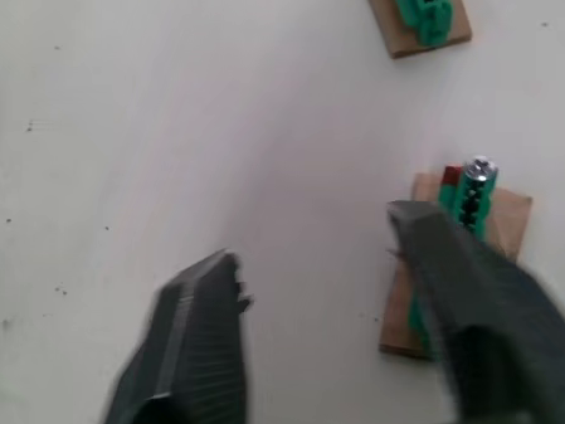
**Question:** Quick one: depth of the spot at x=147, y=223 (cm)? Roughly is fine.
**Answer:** Approximately 12 centimetres.

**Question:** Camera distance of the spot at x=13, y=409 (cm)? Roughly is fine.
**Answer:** Approximately 11 centimetres.

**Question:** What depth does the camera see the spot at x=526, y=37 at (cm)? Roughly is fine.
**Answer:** Approximately 14 centimetres.

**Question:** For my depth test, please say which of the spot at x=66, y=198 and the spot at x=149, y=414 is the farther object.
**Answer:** The spot at x=66, y=198.

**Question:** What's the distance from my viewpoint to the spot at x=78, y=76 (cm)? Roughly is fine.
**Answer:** Approximately 14 centimetres.

